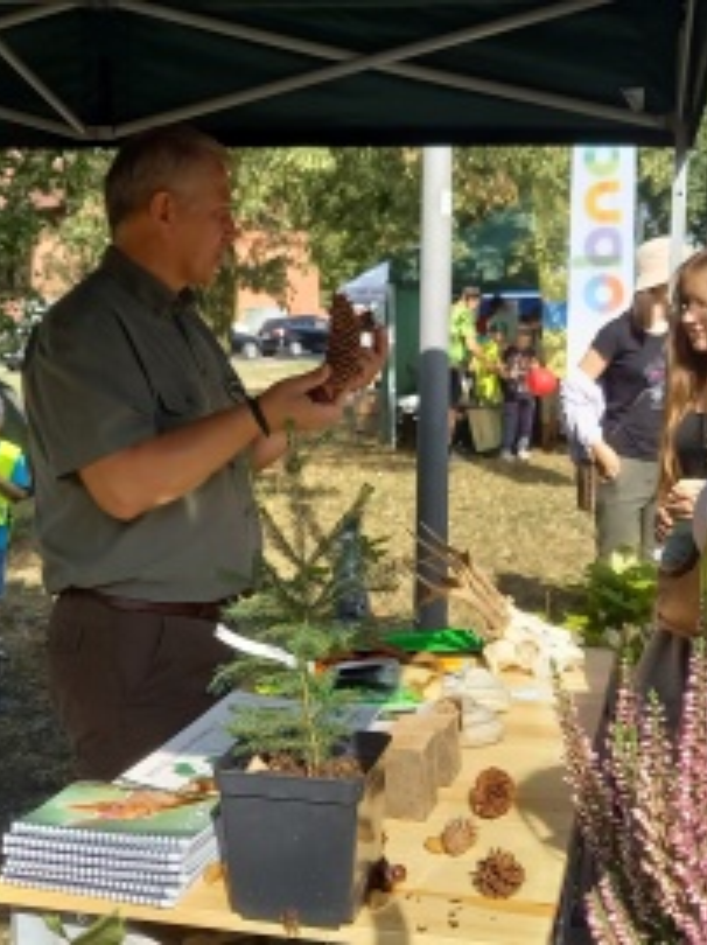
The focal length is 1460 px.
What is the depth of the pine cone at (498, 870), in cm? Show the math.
Edges: (471, 873), (525, 873)
Physical span ~ 6.3 cm
Apparent span = 525 - 471 = 54 px
Depth = focal length * physical span / apparent span = 1460 * 6.3 / 54 = 170.3 cm
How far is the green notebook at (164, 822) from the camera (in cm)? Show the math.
Edges: (14, 820), (212, 828)
Physical span ~ 24.1 cm
Apparent span = sqrt((212 - 14)**2 + (828 - 820)**2) = 198 px
Depth = focal length * physical span / apparent span = 1460 * 24.1 / 198 = 177.7 cm
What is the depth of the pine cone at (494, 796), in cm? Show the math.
Edges: (492, 766), (492, 819)
Physical span ~ 7.2 cm
Apparent span = 819 - 766 = 53 px
Depth = focal length * physical span / apparent span = 1460 * 7.2 / 53 = 198.3 cm
